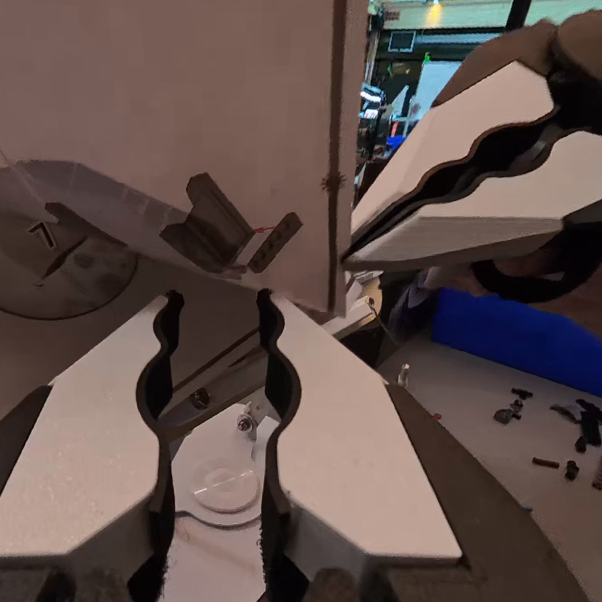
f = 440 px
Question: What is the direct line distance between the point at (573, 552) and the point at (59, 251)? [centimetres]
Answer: 45.8 cm

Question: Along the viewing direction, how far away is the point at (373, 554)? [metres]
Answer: 0.062 m

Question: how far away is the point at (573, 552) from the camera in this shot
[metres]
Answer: 0.399 m

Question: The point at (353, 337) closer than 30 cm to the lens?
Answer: no

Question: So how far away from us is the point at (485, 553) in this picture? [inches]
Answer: 2.6 in

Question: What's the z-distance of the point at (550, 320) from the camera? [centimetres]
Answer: 64.8 cm

